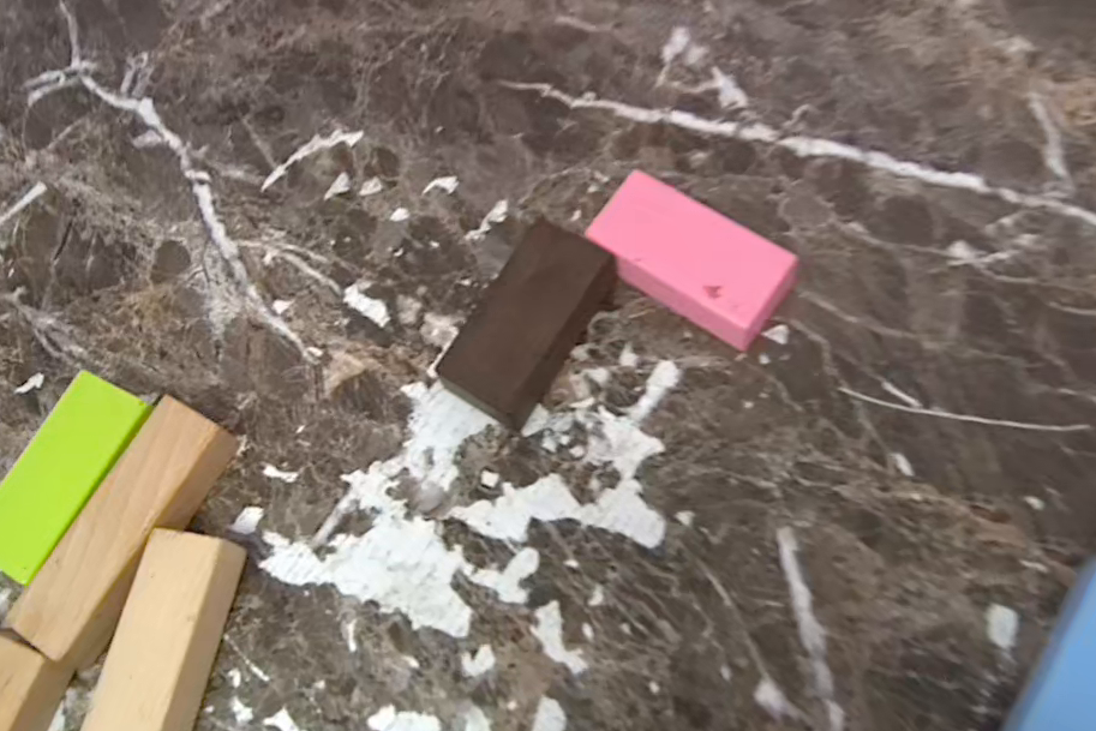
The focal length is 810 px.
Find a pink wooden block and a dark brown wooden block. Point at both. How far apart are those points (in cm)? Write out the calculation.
Pink wooden block: pixel (692, 255), depth ≈ 25.0 cm
Dark brown wooden block: pixel (555, 285), depth ≈ 25.2 cm
Gap in the image plane ≈ 4.3 cm
Depth gap = 25.2 - 25.0 = 0.2 cm
Straight-line distance = sqrt(gap in the image plane^2 + depth gap^2) = sqrt(4.3^2 + 0.2^2) = 4.3 cm
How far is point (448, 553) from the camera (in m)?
0.238
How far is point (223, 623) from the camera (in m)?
0.238
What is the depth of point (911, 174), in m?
0.267
